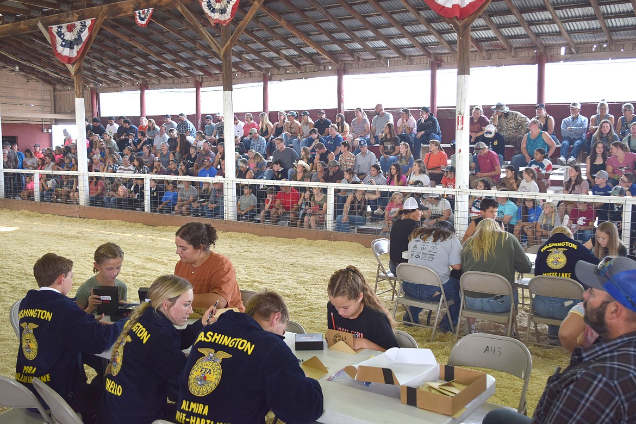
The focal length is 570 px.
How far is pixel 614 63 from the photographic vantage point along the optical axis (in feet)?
45.5

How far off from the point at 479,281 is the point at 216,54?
1460cm

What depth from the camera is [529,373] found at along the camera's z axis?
9.47ft

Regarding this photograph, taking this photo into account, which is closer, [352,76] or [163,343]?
[163,343]

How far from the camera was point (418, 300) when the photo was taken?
17.6 feet

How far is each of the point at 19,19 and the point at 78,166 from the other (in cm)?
464

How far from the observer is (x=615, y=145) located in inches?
357

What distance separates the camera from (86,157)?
14.7 m

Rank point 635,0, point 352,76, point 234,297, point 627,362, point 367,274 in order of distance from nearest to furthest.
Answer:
1. point 627,362
2. point 234,297
3. point 367,274
4. point 635,0
5. point 352,76

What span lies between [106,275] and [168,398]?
3.99 feet

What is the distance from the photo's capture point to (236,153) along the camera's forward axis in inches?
527

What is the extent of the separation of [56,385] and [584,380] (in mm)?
2611

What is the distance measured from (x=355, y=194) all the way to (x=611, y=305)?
8.08 metres

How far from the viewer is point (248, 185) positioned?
1157 centimetres

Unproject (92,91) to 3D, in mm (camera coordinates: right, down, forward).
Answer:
(-9890, -5309, 25016)

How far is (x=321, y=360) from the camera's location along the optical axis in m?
2.99

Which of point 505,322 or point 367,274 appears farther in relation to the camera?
point 367,274

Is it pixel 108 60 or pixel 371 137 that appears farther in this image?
pixel 108 60

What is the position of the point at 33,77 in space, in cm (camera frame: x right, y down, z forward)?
(-1236, -584, 2475)

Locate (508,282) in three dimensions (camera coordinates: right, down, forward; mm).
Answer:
(1581, 589, 4730)

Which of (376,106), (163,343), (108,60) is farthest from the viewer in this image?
(108,60)

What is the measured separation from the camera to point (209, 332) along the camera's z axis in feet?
8.16

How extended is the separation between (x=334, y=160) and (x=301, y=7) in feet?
16.5
